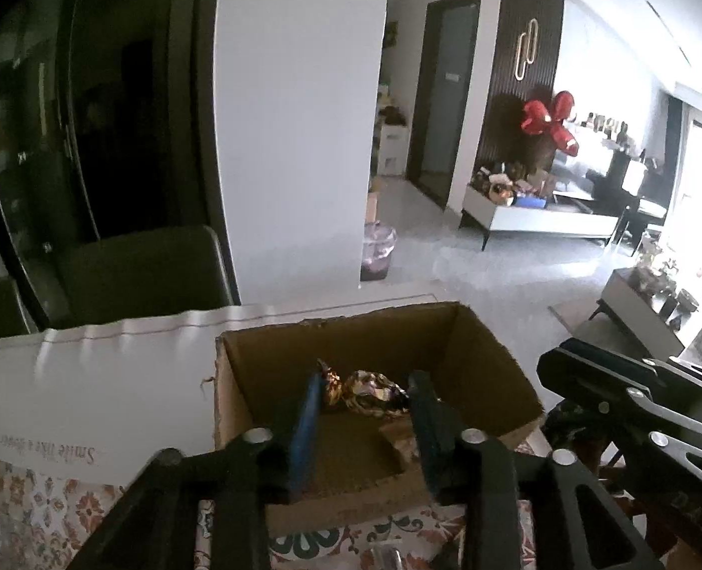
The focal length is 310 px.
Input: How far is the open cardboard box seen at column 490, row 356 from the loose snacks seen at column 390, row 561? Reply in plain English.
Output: It comes to 225 mm.
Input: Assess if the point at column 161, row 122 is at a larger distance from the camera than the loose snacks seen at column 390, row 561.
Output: yep
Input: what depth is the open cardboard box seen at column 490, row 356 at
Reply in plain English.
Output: It's about 252 mm away.
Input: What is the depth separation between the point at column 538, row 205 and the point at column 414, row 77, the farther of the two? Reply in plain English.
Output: It's 726 mm farther away.
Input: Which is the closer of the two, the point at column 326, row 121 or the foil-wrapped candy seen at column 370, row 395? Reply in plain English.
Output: The foil-wrapped candy seen at column 370, row 395 is closer to the camera.
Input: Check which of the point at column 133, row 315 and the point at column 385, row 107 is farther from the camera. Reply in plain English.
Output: The point at column 385, row 107 is further away.
